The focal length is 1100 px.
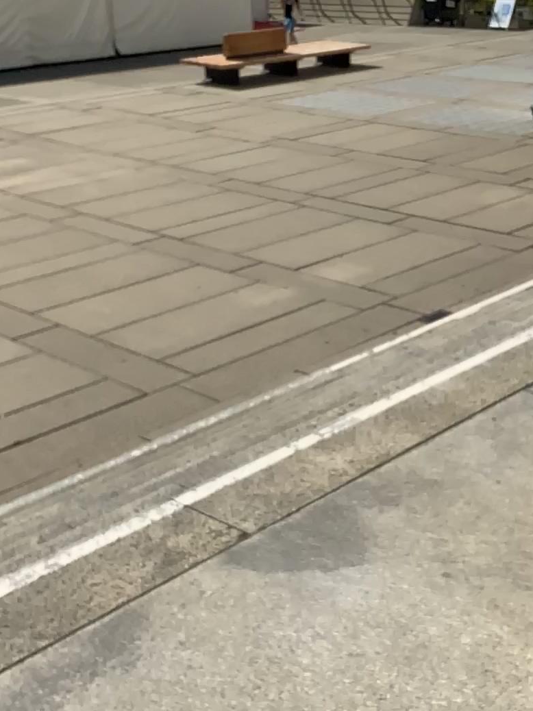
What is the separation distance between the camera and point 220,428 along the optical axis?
363 centimetres

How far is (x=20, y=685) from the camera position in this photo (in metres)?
2.45

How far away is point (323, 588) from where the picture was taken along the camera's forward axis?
8.95 feet

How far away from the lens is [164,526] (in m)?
3.07

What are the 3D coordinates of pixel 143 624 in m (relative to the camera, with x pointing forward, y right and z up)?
(2.64, -0.29, -0.64)

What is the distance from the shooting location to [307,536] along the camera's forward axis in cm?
298

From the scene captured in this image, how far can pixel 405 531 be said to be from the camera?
117 inches

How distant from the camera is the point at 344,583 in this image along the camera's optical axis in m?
2.74

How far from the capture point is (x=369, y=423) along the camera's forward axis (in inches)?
141

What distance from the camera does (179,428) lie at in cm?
365
